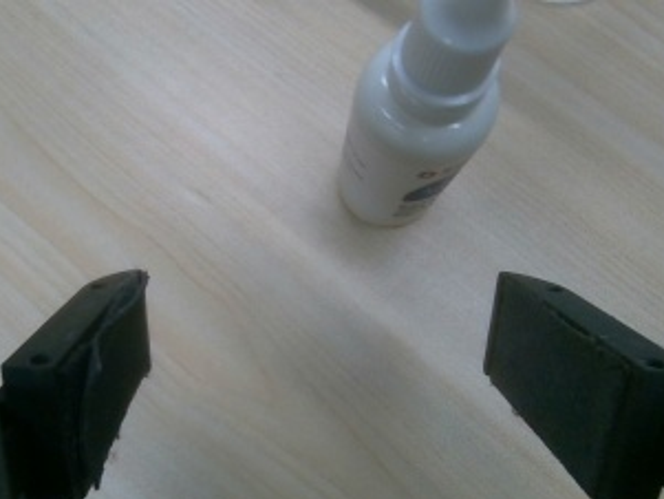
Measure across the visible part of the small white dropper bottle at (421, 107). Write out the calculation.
Actual span ~ 2.8 cm
Endpoints: (356, 93), (492, 124)
Span in pixels = sqrt((492 - 356)**2 + (124 - 93)**2) = 139 px
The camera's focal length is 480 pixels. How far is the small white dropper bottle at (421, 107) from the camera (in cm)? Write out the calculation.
Depth = focal length * actual span / span in pixels = 480 * 2.8 / 139 = 9.7 cm
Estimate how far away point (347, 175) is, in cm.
13.3
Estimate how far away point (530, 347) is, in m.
0.09
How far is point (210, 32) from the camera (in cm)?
16.5
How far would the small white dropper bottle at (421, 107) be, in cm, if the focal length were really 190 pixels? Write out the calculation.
Depth = focal length * actual span / span in pixels = 190 * 2.8 / 139 = 3.8 cm
